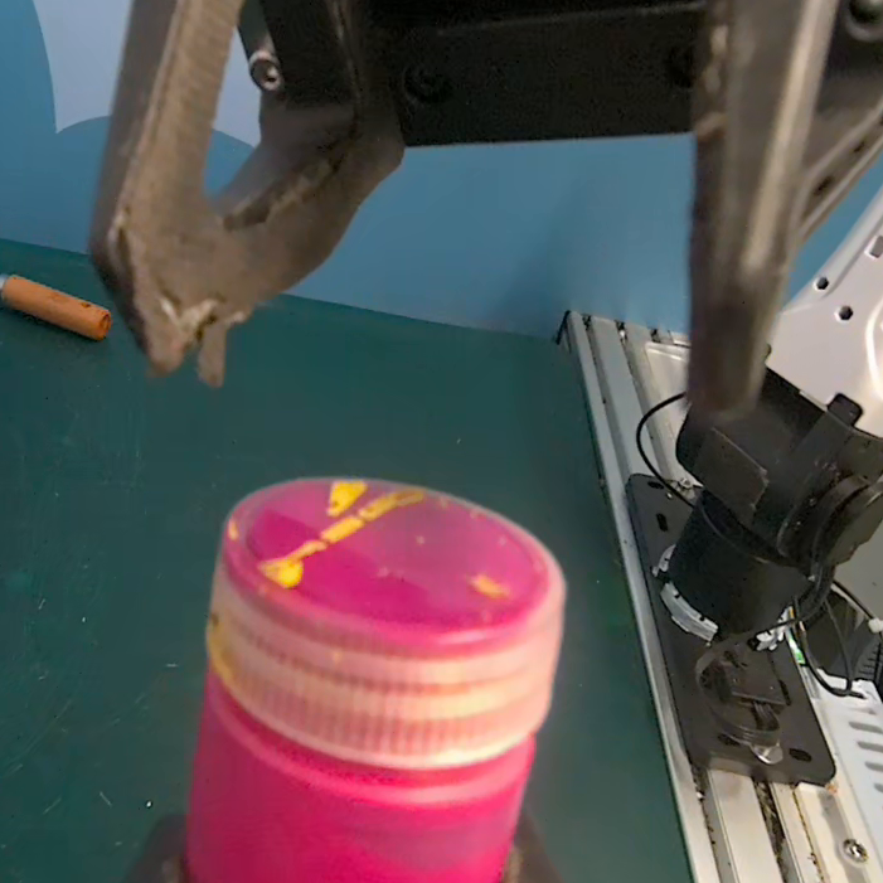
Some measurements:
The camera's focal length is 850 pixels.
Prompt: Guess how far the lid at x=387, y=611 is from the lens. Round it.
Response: 0.07 m

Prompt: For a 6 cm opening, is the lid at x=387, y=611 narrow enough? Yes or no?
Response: Yes

